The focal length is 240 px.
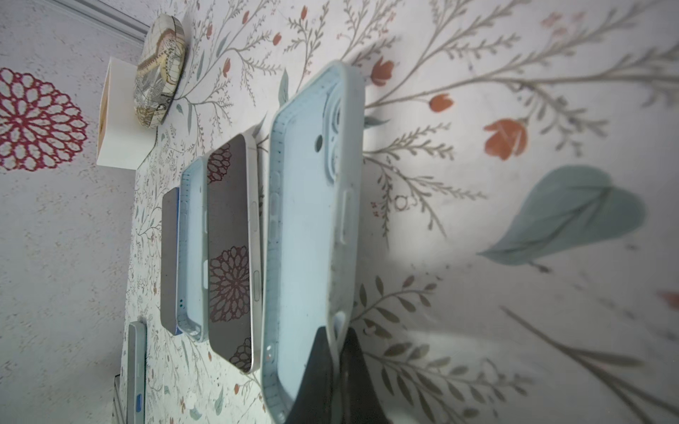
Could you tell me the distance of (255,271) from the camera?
0.484ft

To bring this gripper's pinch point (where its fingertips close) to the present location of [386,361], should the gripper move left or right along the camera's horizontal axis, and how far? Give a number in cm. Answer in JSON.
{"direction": "right", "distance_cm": 2.0}

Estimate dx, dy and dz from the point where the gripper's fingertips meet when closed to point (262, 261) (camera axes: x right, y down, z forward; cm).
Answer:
(-4.6, -1.8, 5.6)

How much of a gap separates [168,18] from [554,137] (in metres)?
0.377

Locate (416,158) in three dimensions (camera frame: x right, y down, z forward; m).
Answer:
(0.029, -0.017, 0.089)

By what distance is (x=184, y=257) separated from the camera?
0.243 metres

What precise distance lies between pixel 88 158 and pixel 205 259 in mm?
526

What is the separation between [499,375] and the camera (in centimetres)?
6.8

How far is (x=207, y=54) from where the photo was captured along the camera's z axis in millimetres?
248

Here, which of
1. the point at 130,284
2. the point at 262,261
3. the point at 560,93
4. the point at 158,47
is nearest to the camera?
the point at 560,93

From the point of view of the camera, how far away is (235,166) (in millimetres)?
165

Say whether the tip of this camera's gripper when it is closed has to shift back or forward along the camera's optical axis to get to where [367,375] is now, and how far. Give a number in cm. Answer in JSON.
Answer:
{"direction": "back", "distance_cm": 2.5}

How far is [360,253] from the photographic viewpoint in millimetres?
103

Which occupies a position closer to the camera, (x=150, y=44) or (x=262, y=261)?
(x=262, y=261)

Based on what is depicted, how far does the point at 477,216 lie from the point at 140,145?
1.607 feet

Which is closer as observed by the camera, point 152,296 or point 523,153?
point 523,153

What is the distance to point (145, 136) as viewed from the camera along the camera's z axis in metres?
0.375

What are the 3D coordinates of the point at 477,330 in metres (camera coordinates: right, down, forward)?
(0.043, 0.036, 0.073)

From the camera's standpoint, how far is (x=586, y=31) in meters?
0.061

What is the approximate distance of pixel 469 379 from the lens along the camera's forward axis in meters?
0.073

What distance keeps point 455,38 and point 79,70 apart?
0.736m

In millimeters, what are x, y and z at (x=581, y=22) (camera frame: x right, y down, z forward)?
(63, -45, 61)

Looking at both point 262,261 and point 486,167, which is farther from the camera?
point 262,261

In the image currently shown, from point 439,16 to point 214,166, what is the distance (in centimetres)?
16.9

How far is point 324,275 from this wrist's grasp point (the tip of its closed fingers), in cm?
2.5

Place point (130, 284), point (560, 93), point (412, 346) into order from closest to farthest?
point (560, 93)
point (412, 346)
point (130, 284)
